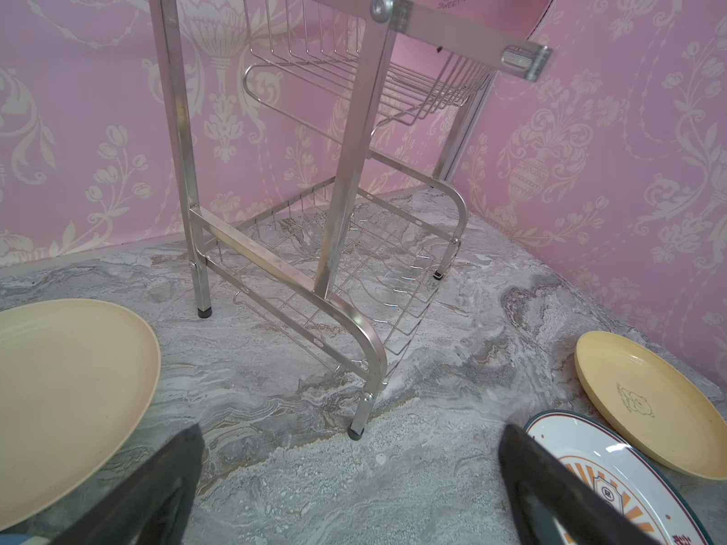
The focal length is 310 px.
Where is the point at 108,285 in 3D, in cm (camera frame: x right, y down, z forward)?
(-32.3, 1.6, 37.3)

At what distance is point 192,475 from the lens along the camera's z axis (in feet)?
0.284

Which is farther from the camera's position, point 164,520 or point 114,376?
point 114,376

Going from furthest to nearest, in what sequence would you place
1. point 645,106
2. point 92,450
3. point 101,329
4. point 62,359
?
1. point 645,106
2. point 101,329
3. point 62,359
4. point 92,450

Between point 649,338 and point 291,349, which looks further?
point 649,338

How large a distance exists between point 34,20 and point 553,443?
68.8cm

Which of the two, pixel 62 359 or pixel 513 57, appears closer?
pixel 513 57

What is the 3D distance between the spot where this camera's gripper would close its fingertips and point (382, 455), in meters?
0.260

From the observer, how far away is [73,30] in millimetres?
295

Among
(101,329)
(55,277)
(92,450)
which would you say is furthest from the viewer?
(55,277)

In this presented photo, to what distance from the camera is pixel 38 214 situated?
364 millimetres

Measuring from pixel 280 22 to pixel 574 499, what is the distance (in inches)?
20.65

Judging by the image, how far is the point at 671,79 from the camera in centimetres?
53.3

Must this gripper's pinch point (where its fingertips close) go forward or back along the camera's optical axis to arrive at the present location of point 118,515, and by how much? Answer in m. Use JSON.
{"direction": "back", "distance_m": 0.035}

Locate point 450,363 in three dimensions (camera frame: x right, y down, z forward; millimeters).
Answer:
(119, 117, 429)

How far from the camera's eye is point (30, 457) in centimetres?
24.0

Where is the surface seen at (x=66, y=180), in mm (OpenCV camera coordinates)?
(-370, -107, 363)

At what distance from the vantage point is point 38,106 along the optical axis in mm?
310

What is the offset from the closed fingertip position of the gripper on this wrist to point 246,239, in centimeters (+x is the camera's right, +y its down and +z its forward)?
(-10.2, -7.8, 17.6)

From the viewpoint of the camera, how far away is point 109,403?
282mm

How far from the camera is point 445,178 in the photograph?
0.878 metres

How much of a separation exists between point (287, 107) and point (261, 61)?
0.238ft

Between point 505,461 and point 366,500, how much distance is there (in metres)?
0.245

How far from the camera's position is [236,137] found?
46.3 cm

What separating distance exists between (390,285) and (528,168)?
474 millimetres

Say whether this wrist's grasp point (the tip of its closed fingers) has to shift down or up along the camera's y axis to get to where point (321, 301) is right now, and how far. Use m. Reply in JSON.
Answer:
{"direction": "up", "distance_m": 0.028}

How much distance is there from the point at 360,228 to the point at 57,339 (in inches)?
18.12
